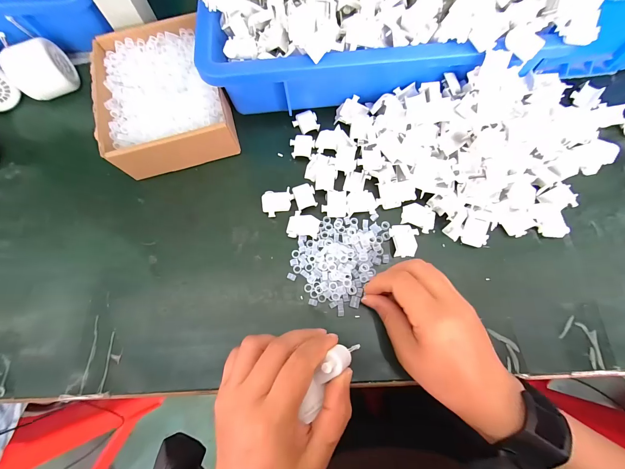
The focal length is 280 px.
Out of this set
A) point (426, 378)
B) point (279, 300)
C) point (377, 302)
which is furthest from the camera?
point (279, 300)

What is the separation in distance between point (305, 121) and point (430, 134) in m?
0.14

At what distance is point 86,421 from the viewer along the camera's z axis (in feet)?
2.19

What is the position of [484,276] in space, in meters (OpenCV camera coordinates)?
(0.175, 0.043, 0.285)

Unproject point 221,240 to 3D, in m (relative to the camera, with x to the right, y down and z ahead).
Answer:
(-0.101, 0.006, 0.310)

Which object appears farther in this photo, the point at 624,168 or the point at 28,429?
the point at 28,429

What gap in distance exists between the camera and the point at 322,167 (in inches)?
12.50

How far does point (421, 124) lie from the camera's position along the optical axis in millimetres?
289

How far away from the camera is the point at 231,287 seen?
0.952 feet

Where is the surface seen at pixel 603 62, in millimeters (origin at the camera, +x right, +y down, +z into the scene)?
(338, -200, 326)

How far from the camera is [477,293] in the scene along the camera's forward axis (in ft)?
0.93

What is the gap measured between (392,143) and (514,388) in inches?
9.62

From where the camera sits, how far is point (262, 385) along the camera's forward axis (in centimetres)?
19.1

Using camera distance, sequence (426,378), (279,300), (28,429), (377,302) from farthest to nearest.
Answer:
(28,429), (279,300), (377,302), (426,378)

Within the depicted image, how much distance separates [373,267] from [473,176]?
136mm

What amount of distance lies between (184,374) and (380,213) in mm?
253

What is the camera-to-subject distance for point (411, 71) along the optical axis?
30.4cm

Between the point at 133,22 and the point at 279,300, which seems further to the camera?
the point at 133,22

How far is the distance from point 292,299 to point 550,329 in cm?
25.0

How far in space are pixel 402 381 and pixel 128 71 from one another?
453 mm

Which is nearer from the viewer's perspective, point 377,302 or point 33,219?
point 377,302

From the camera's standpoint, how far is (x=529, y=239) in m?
0.29

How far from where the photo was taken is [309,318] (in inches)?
10.94
